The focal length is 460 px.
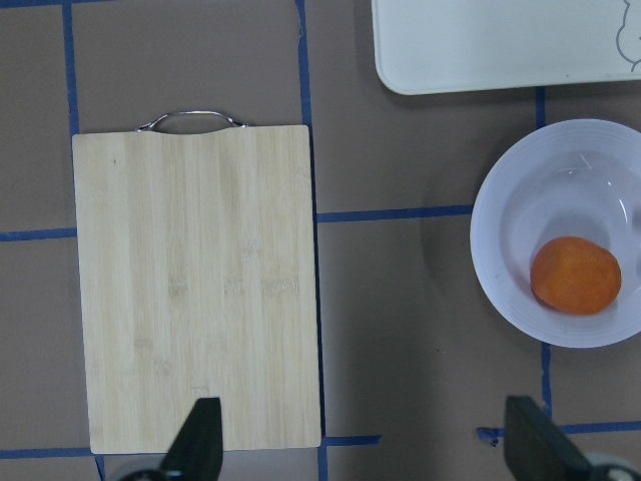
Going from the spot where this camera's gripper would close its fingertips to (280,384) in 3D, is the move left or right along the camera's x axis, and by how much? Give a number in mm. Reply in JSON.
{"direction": "left", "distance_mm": 56}

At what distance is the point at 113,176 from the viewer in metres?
0.477

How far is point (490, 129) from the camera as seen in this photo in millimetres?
480

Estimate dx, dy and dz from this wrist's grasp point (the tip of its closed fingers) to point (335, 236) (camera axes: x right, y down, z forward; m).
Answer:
(0.000, -0.063, 0.325)

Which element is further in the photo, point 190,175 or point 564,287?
point 190,175

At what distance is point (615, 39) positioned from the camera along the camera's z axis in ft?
1.551

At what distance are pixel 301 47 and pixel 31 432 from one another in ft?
1.633

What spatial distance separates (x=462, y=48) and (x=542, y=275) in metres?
0.241

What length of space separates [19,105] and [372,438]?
0.507m

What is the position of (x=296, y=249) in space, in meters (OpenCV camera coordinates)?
(-0.027, 0.007, 0.478)

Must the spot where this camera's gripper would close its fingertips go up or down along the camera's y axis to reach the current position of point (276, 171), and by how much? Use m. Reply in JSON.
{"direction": "up", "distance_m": 0.130}

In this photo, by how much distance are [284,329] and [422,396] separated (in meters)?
0.162

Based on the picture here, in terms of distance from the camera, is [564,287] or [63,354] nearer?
[564,287]

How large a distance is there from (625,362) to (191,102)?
0.531 meters

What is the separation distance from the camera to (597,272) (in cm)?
42.0

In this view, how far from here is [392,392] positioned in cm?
49.2

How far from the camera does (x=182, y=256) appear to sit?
479 millimetres

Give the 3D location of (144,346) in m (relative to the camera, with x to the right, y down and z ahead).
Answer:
(-0.185, 0.108, 0.482)

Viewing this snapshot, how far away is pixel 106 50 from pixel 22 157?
5.58 inches

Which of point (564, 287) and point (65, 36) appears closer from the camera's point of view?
point (564, 287)

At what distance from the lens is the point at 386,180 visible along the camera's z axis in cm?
48.2

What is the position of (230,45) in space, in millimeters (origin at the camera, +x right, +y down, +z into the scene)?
(-95, -202, 476)

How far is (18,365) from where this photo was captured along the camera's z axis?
0.492 metres

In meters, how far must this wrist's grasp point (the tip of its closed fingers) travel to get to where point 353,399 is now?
0.350

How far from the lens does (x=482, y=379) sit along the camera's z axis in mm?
492
